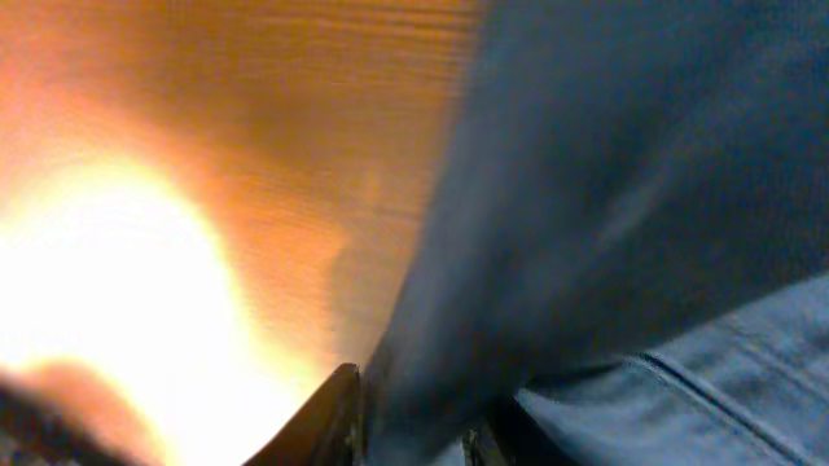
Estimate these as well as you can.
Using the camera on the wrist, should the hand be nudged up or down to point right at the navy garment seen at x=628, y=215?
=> up
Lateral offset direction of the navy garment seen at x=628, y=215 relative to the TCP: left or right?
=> right
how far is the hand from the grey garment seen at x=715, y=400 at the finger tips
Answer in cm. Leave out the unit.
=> 7.0
